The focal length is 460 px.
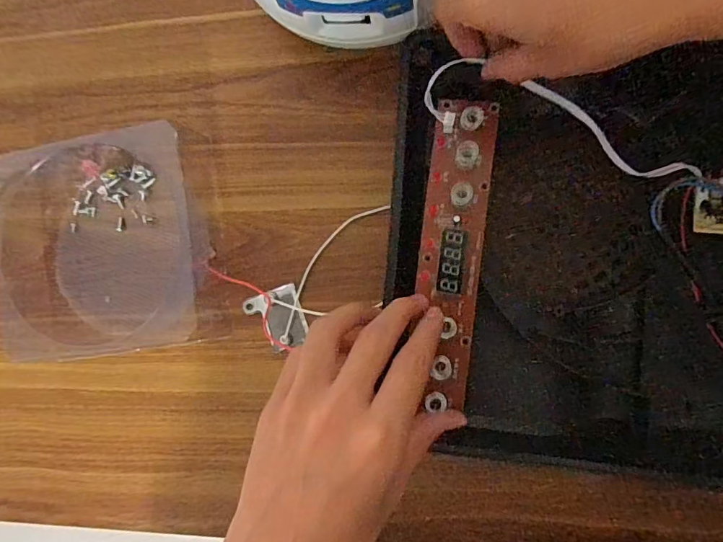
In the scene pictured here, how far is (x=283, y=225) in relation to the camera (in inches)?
14.56

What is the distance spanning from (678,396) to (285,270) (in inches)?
11.48

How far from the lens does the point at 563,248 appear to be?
0.328 metres

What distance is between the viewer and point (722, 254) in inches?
12.01

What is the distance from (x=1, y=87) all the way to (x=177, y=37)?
0.165m

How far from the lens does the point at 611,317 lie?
1.049ft

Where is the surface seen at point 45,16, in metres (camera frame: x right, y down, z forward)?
(-0.276, -0.222, 0.402)

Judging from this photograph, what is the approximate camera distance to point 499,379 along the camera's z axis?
0.332m

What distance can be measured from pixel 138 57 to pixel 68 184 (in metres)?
0.125

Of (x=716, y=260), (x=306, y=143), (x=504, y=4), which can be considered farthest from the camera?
(x=306, y=143)

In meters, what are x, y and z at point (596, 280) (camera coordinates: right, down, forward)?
(0.164, 0.007, 0.322)

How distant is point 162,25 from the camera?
1.295 feet

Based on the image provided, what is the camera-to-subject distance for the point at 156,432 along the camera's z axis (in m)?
0.376

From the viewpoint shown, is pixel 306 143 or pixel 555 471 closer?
pixel 555 471

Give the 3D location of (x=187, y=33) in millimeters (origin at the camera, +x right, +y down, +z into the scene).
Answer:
(-148, -202, 391)

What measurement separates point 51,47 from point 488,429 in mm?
480

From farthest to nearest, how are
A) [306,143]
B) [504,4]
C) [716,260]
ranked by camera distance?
[306,143] > [716,260] > [504,4]

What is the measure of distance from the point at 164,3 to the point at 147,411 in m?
0.344

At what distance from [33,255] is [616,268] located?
0.467 meters

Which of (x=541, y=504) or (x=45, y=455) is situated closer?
(x=541, y=504)

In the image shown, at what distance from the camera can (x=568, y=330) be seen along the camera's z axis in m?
0.329

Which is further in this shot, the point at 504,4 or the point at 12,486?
the point at 12,486

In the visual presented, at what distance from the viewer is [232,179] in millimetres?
377
